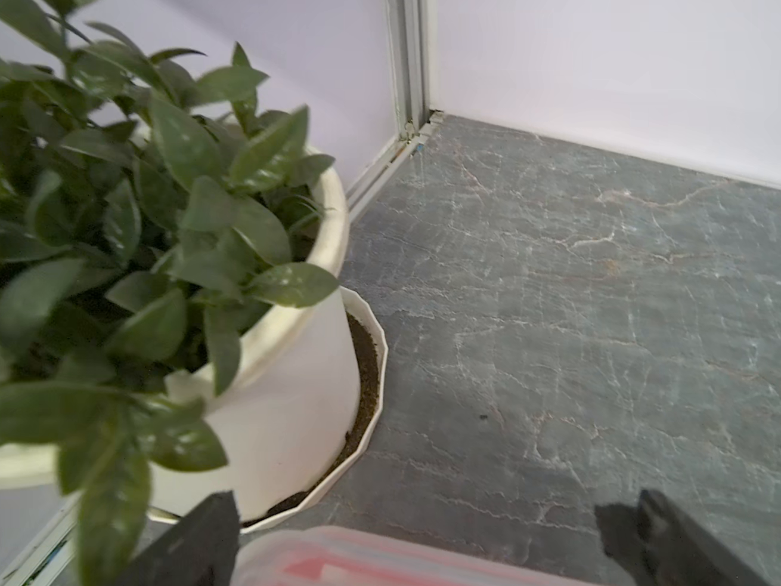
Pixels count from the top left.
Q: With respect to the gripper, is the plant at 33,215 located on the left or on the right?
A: Confirmed: left.
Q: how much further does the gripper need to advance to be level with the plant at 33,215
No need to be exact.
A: I'd say 0.03 m.
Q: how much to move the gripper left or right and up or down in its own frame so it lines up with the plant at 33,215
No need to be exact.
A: It's 0.09 m left and 0.06 m up in the gripper's frame.
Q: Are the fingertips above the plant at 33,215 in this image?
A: No.
